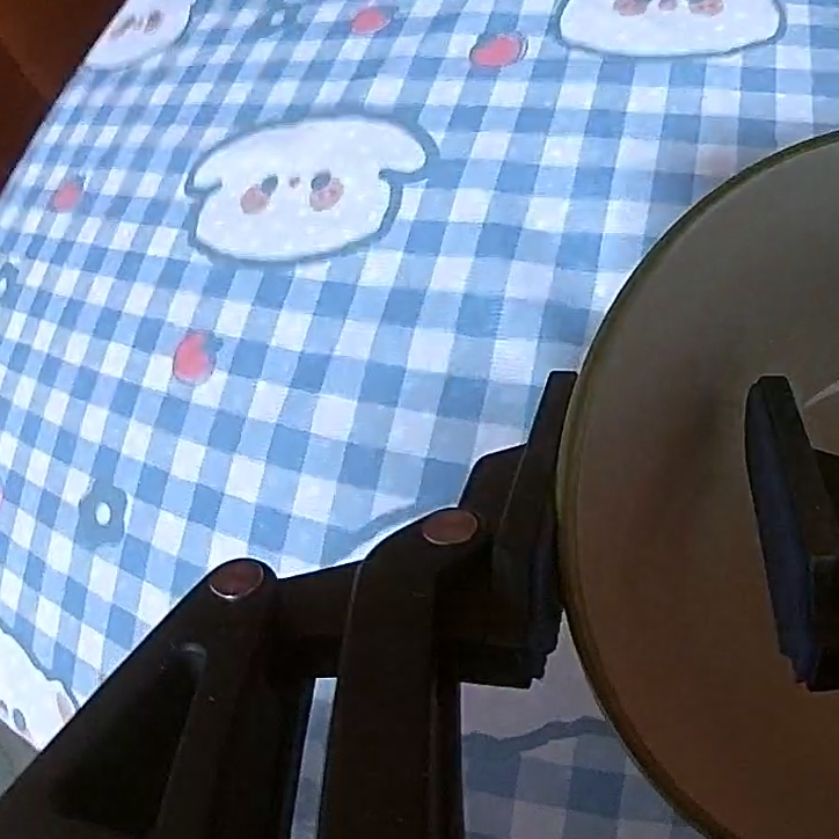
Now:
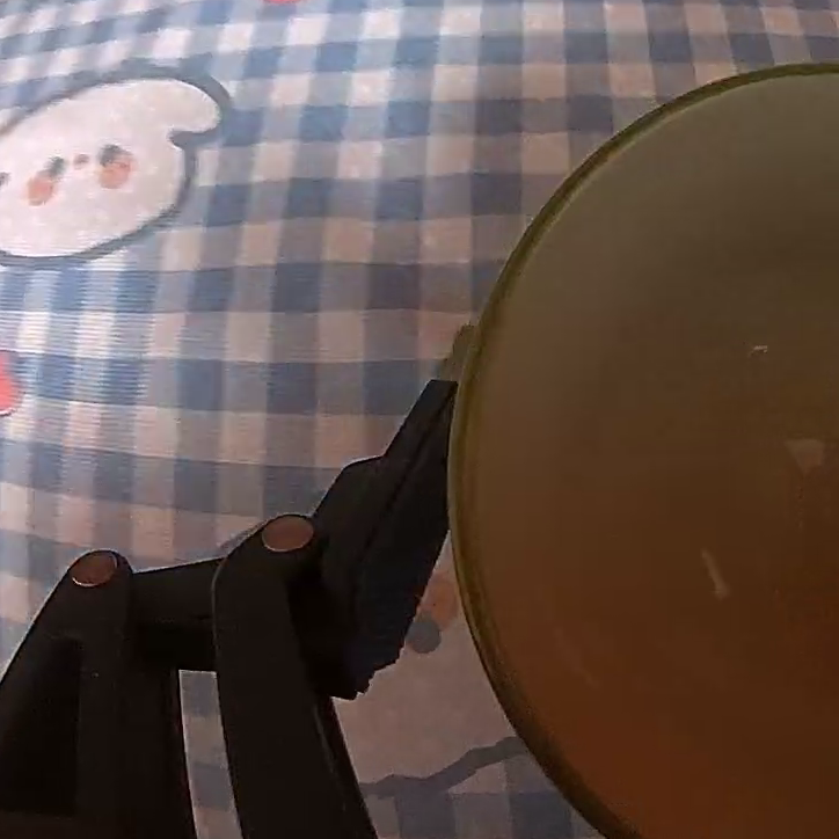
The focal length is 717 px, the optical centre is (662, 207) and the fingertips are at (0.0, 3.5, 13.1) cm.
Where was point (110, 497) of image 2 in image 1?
[282, 465]
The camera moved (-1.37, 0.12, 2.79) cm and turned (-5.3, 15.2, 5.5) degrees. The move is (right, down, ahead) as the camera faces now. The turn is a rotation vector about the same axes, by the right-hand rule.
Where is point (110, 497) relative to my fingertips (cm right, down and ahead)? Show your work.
Match in image 1: (282, 465)
Lens distortion: too large to triangulate
Depth by eye ≈ 14.5 cm
Right of the camera ≈ -15.7 cm
Down from the camera ≈ 8.2 cm
Offset = (right, down, depth) - fingertips = (-15.7, 8.2, 14.5) - (0.0, 3.5, 13.1) = (-15.7, 4.7, 1.4) cm
Between the fingers? no
